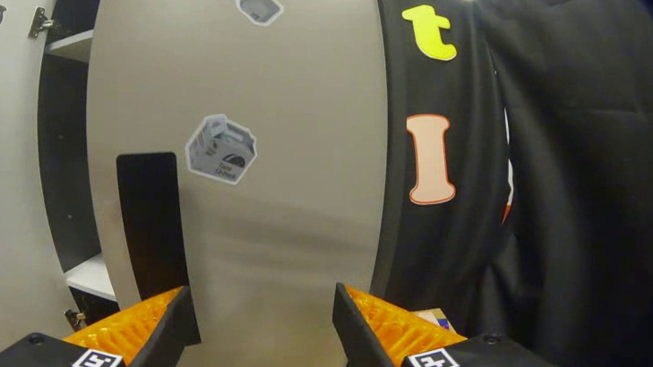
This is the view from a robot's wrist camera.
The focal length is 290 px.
At what distance from the camera does the spot at (428,144) appear?
865 mm
how far away is the spot at (299,104) from the camera in this shot
257 mm
Is it the case that the spot at (440,138) is closer to the camera than the spot at (370,37)? (Y/N)
N
How far is the spot at (351,72) from where the picture was taken?
256 mm
Depth estimate for the spot at (373,123), please.
271 mm
Does the spot at (290,314) lie beyond 600 mm of the camera? (Y/N)
N
